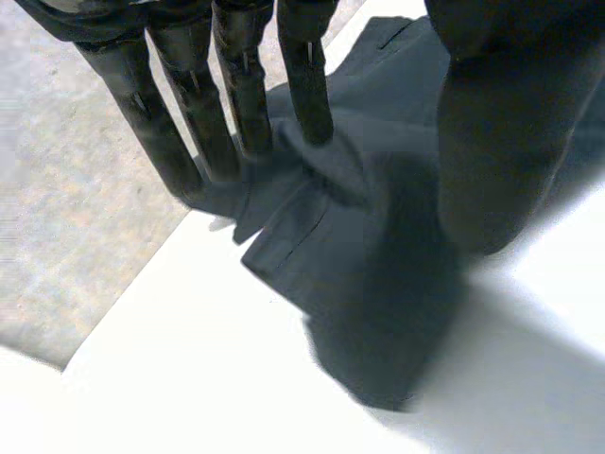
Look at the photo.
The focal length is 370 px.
Find the difference in distance from the camera, the spot at x=122, y=282 versus the spot at x=109, y=373.
Estimated 188mm.
In this picture, how far from the camera is the spot at x=28, y=41?
Maybe 581mm.
Distance between the spot at x=334, y=26 and the spot at x=47, y=203 please
Looks like 661mm.
Is the camera more than 1000mm away from the spot at x=170, y=233? (yes/no)
no
